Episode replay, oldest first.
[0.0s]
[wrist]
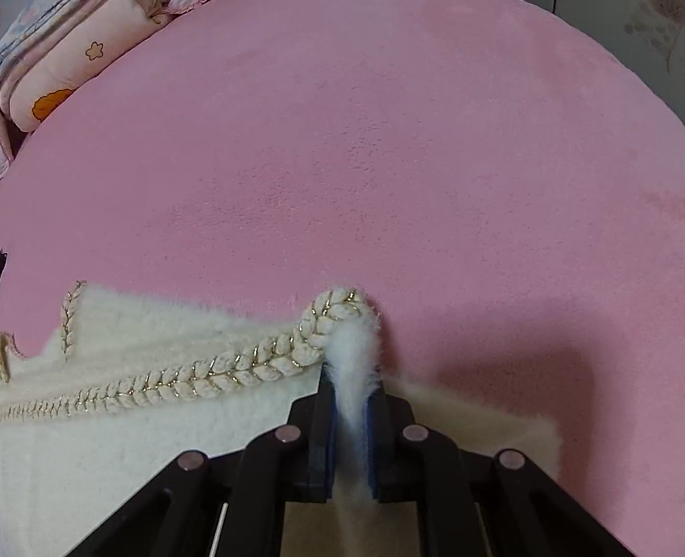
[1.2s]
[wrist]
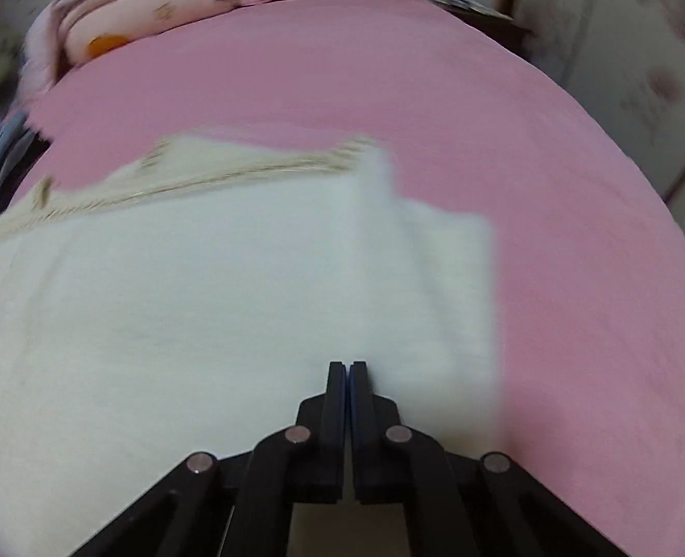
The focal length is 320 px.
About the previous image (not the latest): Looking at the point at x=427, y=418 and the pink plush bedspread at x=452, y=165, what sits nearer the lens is the point at x=427, y=418.
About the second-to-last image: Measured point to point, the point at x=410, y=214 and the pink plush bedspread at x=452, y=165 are 41 millimetres apart.
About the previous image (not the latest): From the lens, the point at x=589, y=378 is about 94 millimetres away.
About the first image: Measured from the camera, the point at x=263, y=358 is 122 millimetres away.
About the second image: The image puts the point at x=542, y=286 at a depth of 166 millimetres.
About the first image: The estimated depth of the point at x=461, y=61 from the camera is 203 millimetres.
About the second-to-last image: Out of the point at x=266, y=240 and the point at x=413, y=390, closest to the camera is the point at x=413, y=390.
